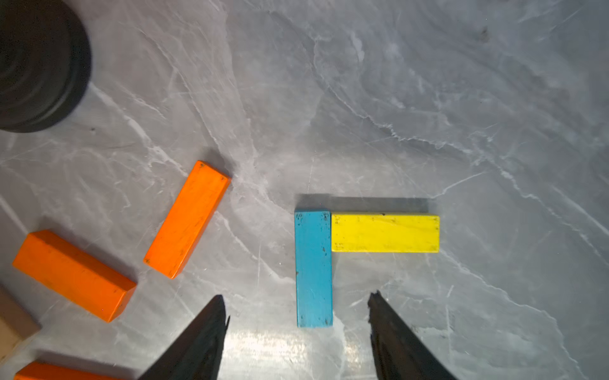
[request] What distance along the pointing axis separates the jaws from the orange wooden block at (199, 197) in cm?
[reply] 8.8
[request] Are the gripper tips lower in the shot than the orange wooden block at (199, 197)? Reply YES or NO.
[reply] YES.
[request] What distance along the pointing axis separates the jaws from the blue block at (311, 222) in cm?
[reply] 8.1
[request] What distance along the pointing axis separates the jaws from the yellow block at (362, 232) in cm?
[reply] 7.9
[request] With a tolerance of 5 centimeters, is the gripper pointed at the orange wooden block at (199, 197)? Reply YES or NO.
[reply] NO.
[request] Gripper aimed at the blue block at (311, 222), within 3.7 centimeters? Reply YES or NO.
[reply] YES.
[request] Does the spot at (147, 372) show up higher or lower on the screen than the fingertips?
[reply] Lower.
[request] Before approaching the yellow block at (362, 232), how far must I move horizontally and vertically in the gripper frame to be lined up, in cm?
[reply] right: 5.2, down: 2.3
